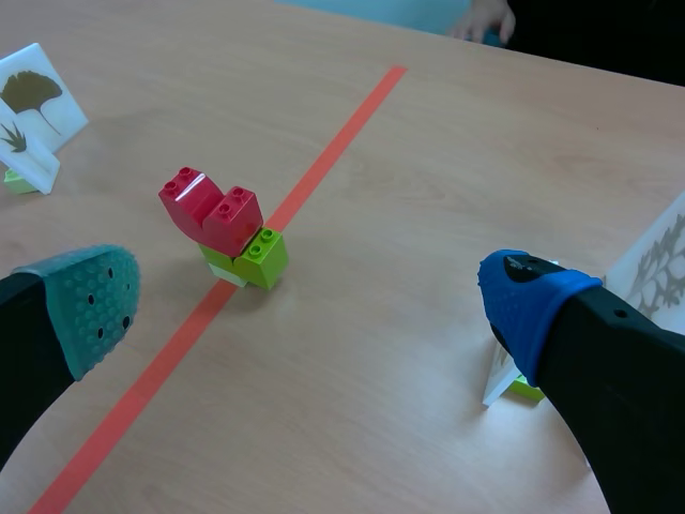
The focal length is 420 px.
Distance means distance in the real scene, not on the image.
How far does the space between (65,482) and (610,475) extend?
13.25 inches

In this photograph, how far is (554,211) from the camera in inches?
15.86

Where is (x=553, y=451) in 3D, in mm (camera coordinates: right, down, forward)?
(141, 135, 284)

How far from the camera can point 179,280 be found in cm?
37.1

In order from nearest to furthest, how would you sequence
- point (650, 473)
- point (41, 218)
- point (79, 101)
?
1. point (650, 473)
2. point (41, 218)
3. point (79, 101)

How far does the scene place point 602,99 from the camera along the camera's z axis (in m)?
0.499

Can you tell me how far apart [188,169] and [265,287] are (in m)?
0.108

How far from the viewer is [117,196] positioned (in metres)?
0.432

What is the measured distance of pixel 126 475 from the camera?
0.282 meters

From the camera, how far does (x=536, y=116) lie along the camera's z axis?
483mm

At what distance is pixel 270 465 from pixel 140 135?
15.68 inches

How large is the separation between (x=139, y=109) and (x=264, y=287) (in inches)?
13.08

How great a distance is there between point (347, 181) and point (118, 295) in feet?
1.140

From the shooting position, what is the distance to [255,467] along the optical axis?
0.283 m

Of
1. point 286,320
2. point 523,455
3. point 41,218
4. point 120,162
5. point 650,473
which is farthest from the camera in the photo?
point 120,162

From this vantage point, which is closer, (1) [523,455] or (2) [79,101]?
(1) [523,455]

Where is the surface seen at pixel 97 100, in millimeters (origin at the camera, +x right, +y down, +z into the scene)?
(-324, -200, 533)

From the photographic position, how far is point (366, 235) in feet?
1.289

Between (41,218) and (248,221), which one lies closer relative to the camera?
(248,221)

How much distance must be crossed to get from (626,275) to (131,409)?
387 mm

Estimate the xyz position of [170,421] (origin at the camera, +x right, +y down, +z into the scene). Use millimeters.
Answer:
(-130, 121, 302)

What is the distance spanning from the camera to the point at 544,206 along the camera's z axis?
0.407 meters

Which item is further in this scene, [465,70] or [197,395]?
[465,70]
